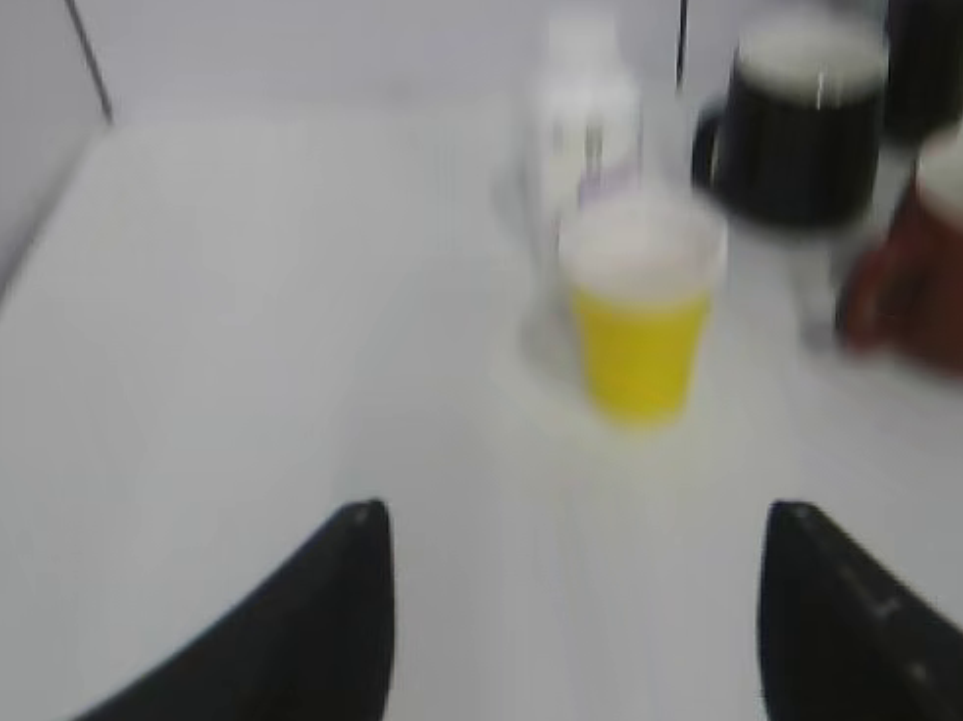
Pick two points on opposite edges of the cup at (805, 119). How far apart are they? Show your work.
Real size ≈ 8.6 cm
Opposite edges: (720, 107), (882, 130)
Apparent size = √((882 − 720)² + (130 − 107)²) = 164 px
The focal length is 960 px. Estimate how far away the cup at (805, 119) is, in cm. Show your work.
Depth = focal length × real size ÷ apparent size = 960 × 8.6 ÷ 164 = 50.3 cm
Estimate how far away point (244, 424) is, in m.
0.44
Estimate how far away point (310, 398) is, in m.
0.46
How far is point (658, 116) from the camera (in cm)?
65.0
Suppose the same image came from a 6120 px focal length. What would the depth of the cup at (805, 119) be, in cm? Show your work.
Depth = focal length × real size ÷ apparent size = 6120 × 8.6 ÷ 164 = 320.9 cm
